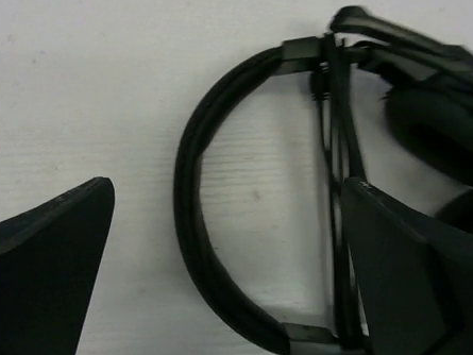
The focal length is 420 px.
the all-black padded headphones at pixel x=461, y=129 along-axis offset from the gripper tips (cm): 4.4
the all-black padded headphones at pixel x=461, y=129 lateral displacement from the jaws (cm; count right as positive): 10.9
